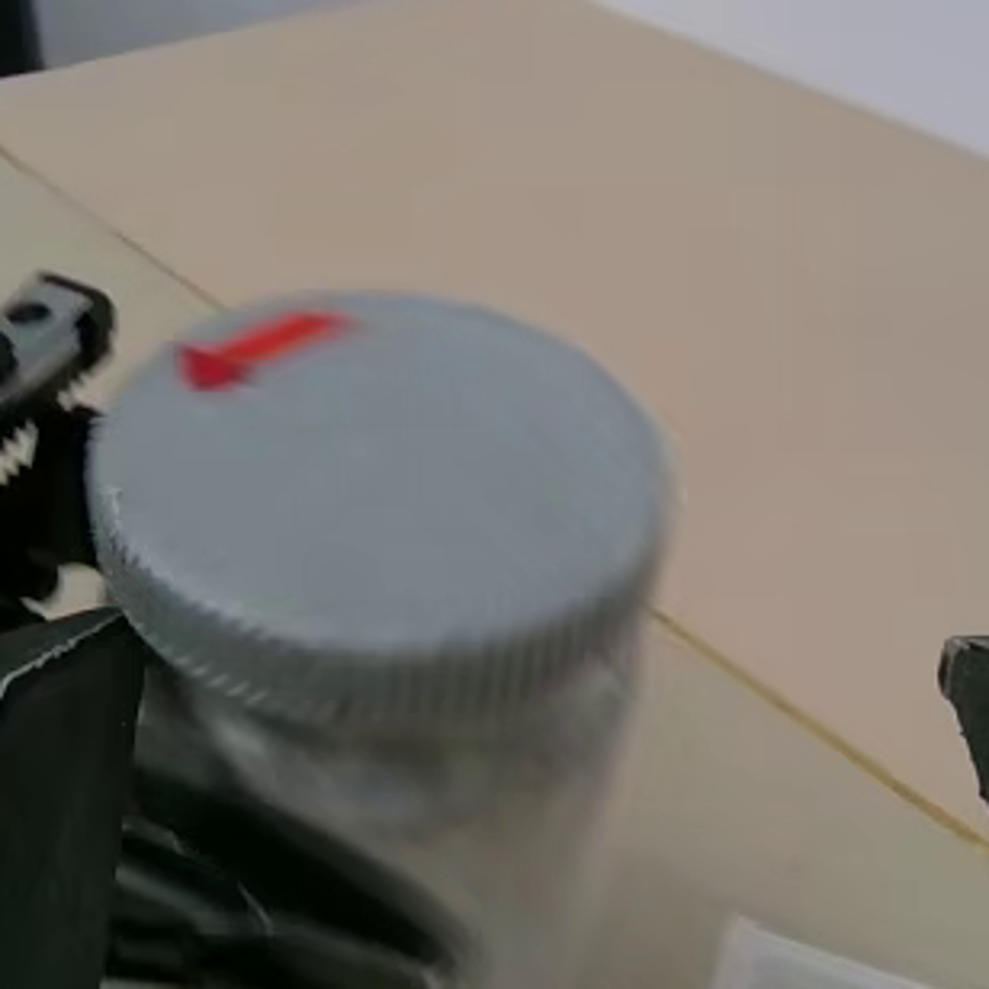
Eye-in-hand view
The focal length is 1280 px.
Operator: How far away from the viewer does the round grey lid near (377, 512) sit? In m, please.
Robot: approximately 0.104 m
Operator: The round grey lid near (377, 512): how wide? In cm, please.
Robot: approximately 4.8 cm
